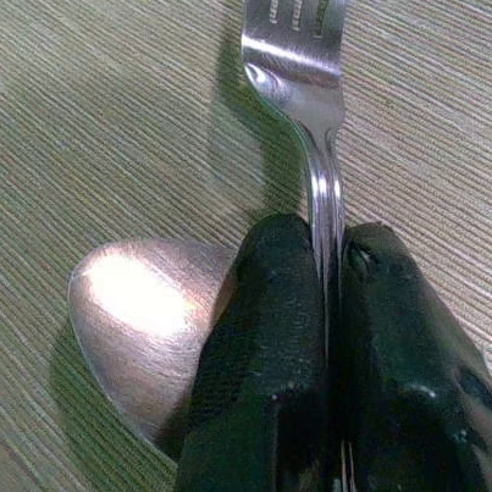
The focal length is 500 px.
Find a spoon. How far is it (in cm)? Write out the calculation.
Location: (139, 327)
Endpoints: (106, 394), (166, 240)
Apparent size = √((166 - 106)² + (394 - 240)²) = 165 px
Physical size ≈ 3.3 cm
Depth = focal length · physical size / apparent size = 500 · 3.3 / 165 = 10.0 cm
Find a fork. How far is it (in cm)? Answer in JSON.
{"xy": [304, 53], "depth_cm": 12.0}
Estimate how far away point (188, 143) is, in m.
0.126
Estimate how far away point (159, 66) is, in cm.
13.7
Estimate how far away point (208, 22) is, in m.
0.138
